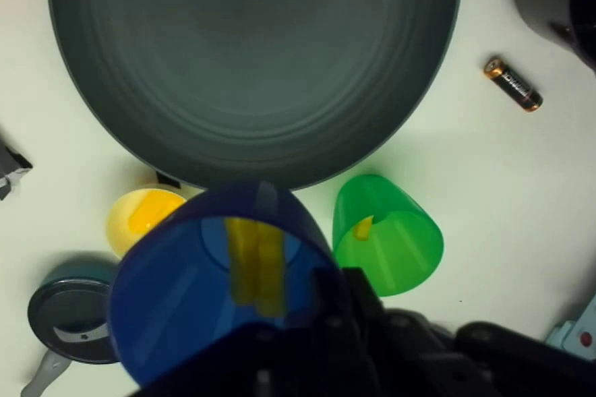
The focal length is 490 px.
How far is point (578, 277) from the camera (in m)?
0.466
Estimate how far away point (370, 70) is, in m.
0.353
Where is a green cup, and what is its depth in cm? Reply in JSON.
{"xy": [387, 236], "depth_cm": 41.5}
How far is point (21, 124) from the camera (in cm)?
38.6
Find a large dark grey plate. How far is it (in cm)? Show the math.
Location: (243, 85)
Opposite edges: (79, 90), (425, 90)
Size in the image = 425 - 79 = 346 px
Physical size ≈ 23.4 cm
Depth = focal length × physical size / size in the image = 490 × 23.4 / 346 = 33.1 cm
